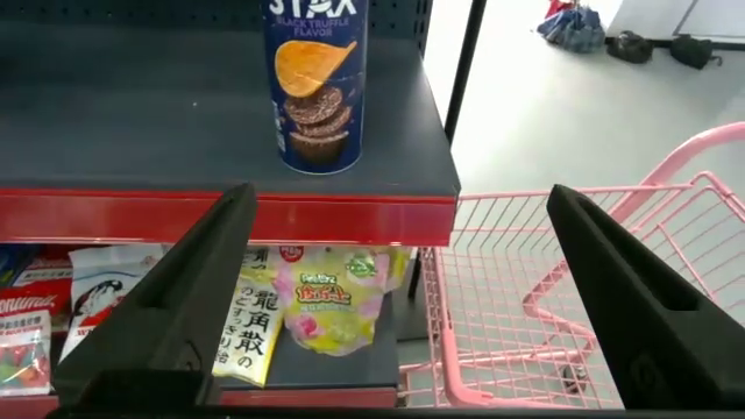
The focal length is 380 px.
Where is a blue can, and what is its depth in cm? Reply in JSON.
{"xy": [314, 28], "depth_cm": 21.0}
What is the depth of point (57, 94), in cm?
34.7
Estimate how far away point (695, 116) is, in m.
2.38
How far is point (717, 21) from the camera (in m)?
2.90
